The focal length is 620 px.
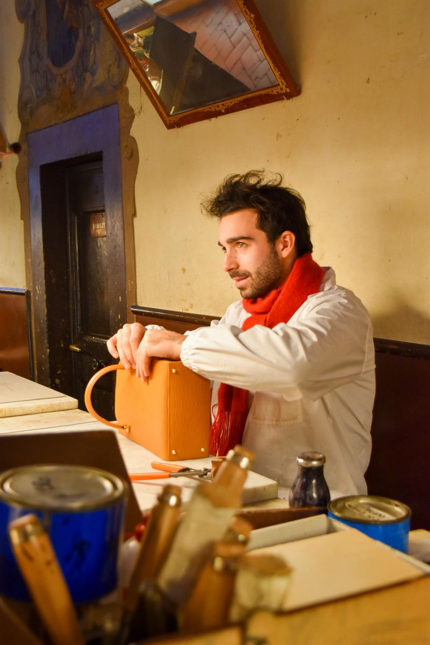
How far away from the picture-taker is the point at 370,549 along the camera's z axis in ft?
2.56

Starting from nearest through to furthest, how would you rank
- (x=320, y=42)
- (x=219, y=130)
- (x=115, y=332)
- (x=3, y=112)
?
(x=320, y=42) < (x=219, y=130) < (x=115, y=332) < (x=3, y=112)

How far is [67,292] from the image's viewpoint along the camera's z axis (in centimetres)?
498

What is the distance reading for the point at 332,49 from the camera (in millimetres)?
2455

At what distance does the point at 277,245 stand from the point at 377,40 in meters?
0.84

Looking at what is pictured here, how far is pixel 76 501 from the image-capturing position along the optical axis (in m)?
0.62

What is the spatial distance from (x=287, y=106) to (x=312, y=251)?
0.71 m

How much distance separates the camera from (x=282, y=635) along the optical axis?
567mm

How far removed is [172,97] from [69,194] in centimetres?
197

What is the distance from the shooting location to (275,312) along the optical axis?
2.18 m

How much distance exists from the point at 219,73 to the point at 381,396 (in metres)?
1.63

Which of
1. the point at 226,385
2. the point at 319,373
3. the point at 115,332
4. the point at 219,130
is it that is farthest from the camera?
the point at 115,332

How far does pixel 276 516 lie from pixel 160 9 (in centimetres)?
271

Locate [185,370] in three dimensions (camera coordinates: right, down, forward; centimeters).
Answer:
(-8, 13, 163)

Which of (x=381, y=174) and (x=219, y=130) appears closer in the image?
(x=381, y=174)

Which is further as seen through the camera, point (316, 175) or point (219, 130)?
point (219, 130)

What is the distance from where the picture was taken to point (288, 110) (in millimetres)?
2680

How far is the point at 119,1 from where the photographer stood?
308 centimetres

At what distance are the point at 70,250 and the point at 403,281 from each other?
327 cm

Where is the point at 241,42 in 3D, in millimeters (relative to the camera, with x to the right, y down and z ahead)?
(112, -1199, 2646)

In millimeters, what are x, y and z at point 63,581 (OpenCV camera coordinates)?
(-141, 240, 574)

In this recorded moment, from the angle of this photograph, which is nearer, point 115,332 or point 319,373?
point 319,373

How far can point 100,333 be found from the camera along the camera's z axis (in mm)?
4613
